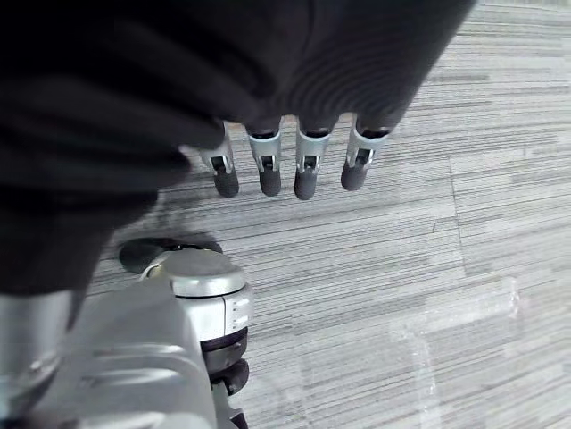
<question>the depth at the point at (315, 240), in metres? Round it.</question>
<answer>0.64 metres</answer>
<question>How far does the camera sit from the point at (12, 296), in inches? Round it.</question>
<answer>4 inches</answer>
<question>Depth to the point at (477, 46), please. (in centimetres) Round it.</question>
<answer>73 centimetres</answer>
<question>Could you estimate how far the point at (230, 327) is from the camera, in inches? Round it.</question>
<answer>11 inches</answer>
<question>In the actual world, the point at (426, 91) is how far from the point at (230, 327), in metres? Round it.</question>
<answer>0.73 metres</answer>
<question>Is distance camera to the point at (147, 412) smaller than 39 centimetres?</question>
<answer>yep</answer>
